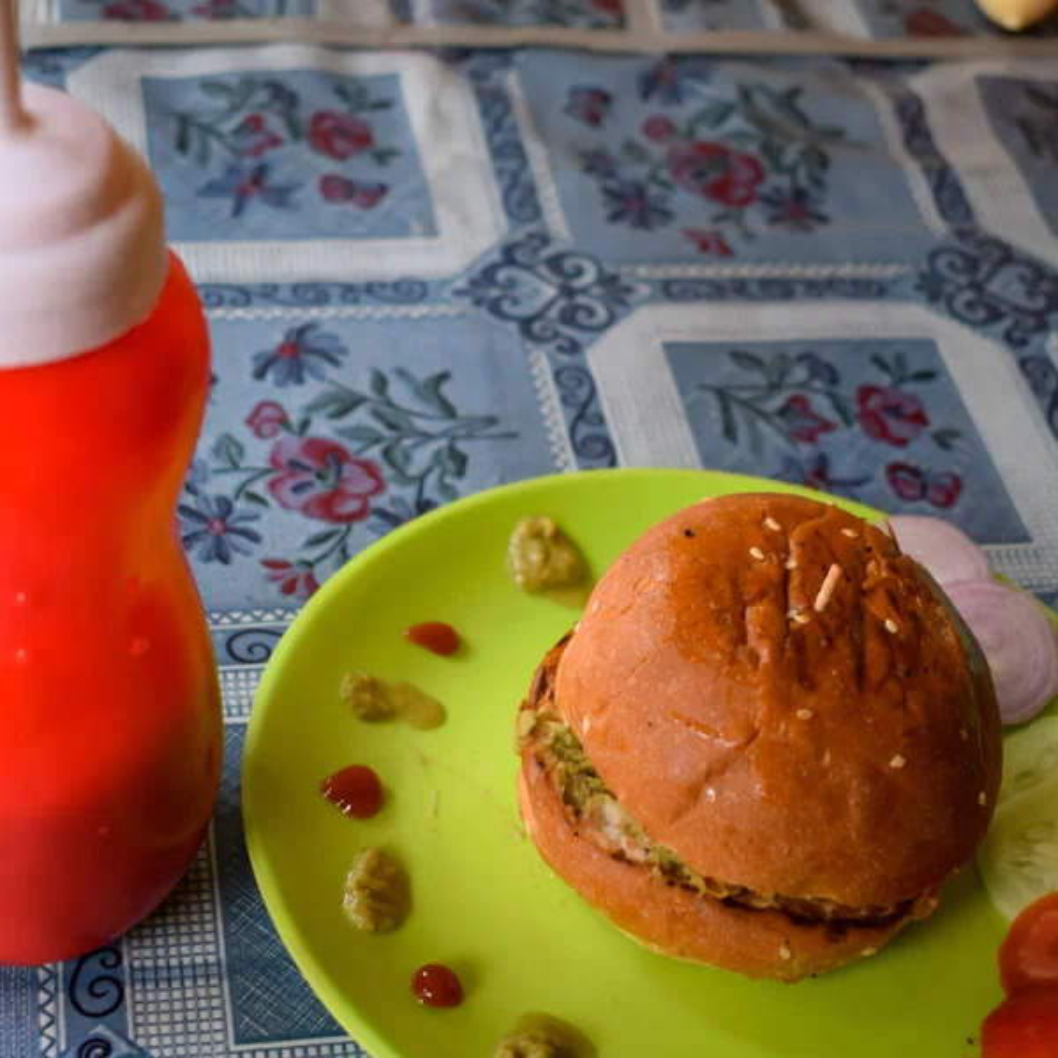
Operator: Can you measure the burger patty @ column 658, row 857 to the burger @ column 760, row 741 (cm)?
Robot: 3.6
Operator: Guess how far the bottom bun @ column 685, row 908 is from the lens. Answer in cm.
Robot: 43.6
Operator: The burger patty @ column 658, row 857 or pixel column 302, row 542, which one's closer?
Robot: burger patty @ column 658, row 857
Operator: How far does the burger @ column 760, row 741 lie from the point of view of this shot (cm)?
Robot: 42.3
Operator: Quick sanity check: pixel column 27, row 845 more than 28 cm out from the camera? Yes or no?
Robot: yes
